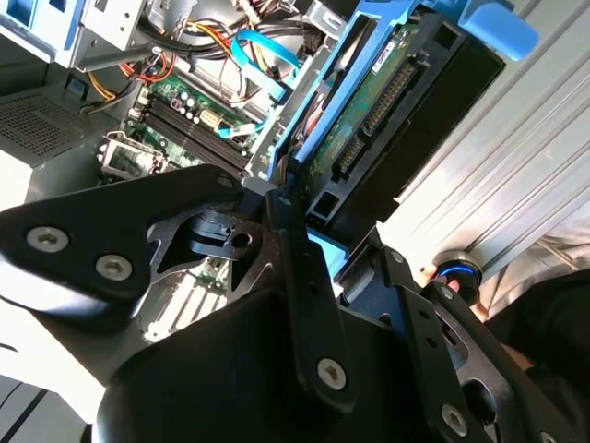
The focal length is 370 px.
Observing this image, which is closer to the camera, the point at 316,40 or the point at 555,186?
the point at 316,40

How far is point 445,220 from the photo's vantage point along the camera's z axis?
1.561 feet

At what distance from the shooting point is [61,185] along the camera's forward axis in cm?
39.6

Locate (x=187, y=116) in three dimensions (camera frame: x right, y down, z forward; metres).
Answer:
(-0.121, -0.118, 0.415)

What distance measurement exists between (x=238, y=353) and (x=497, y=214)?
1.573 ft

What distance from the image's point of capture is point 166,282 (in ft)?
1.671

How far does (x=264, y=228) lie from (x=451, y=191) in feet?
1.328

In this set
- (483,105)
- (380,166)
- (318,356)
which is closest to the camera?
(318,356)

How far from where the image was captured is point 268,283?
91mm

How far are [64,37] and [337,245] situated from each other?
0.825ft

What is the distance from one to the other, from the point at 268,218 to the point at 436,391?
6.1cm

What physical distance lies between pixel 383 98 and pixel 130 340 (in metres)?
0.094

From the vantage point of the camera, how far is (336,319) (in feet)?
0.256

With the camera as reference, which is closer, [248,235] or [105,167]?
[248,235]

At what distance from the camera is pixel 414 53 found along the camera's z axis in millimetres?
104

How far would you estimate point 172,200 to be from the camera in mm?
92

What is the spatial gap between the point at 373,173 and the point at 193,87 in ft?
1.156

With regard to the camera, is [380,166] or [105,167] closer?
[380,166]

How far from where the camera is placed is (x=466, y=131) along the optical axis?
1.371 ft

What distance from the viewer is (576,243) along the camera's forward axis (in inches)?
26.90

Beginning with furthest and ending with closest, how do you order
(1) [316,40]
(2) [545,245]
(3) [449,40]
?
(2) [545,245] > (1) [316,40] > (3) [449,40]

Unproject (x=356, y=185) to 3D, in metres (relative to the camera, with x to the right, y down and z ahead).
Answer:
(0.021, -0.012, 0.125)

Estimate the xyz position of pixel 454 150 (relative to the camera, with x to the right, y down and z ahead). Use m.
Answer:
(0.190, -0.082, 0.431)
